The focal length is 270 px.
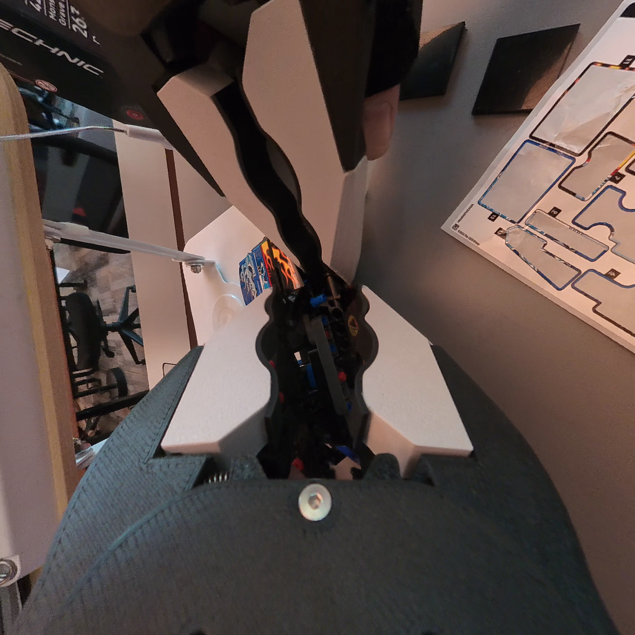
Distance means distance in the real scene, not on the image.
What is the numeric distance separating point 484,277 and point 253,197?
0.129 m

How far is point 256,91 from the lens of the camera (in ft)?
0.257

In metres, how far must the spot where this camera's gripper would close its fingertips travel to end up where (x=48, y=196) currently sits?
1.137

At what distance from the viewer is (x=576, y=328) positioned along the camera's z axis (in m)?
0.128

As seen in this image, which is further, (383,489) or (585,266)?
(585,266)

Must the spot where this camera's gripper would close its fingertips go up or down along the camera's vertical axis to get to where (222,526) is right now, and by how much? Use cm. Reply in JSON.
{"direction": "down", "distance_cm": 5.2}

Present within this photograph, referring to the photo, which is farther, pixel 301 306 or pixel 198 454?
pixel 301 306

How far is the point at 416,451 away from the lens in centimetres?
6.2

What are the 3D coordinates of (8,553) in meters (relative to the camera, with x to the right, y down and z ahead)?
(-0.136, 0.104, 0.117)

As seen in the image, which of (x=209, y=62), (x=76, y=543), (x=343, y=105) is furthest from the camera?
(x=209, y=62)

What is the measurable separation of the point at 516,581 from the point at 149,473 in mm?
69

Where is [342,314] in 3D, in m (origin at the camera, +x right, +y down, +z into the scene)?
(0.013, -0.002, 0.141)

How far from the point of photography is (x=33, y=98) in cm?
152.4

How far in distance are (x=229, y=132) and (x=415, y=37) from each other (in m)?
0.063

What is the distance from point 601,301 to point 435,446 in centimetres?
12.4

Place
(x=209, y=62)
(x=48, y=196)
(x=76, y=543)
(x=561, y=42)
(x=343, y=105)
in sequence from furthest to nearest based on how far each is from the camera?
(x=48, y=196) > (x=561, y=42) > (x=209, y=62) > (x=343, y=105) > (x=76, y=543)

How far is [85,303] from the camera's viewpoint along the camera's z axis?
1729mm

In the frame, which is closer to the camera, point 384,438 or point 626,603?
point 384,438

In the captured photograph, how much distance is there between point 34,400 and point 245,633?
161mm

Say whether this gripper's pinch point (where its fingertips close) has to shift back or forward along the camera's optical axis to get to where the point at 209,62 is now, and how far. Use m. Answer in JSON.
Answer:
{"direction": "back", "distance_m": 0.060}

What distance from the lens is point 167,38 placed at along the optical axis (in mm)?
79

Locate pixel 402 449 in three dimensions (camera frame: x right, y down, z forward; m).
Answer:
(0.020, 0.031, 0.063)

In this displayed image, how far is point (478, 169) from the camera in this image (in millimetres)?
145

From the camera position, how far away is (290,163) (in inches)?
3.60

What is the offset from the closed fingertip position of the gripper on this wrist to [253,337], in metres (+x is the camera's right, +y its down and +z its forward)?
(-0.023, 0.023, -0.055)

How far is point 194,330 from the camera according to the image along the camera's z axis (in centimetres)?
34.8
